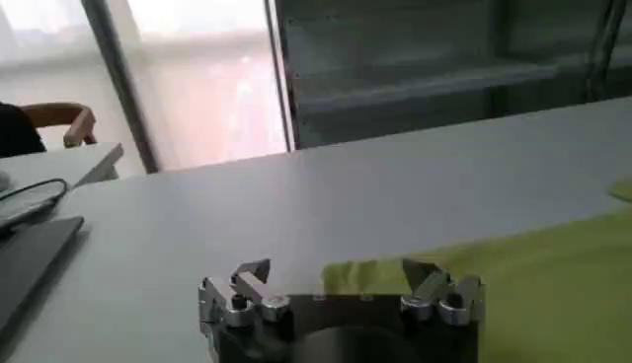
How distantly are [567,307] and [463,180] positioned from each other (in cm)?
17.9

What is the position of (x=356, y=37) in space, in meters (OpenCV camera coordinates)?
(0.158, -0.583, 1.283)

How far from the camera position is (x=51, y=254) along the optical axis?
29.4cm

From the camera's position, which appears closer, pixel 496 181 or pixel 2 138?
pixel 496 181

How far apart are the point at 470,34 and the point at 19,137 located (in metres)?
1.844

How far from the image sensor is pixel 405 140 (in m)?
0.484

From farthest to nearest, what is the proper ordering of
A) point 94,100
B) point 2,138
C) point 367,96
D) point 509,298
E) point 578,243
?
point 94,100
point 2,138
point 367,96
point 578,243
point 509,298

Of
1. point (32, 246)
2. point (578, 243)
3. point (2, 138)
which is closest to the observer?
point (578, 243)

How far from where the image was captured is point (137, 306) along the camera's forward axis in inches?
9.75

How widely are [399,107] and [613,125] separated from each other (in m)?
1.002

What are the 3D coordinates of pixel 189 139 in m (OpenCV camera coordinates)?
(-0.626, -0.225, 1.592)

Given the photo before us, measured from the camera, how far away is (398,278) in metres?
0.239

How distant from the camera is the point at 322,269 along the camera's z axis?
262 mm

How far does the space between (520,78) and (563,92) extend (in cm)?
17.6

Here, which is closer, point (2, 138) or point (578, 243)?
point (578, 243)

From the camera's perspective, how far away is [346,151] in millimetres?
470

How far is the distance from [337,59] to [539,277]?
4.007 feet

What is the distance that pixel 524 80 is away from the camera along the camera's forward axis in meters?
1.078

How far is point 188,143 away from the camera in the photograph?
1598mm

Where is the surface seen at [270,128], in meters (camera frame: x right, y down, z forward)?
(-0.232, -0.280, 1.610)

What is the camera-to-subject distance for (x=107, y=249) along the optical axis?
31.9 centimetres

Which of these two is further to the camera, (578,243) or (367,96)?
(367,96)

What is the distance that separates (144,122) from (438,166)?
4.947 feet
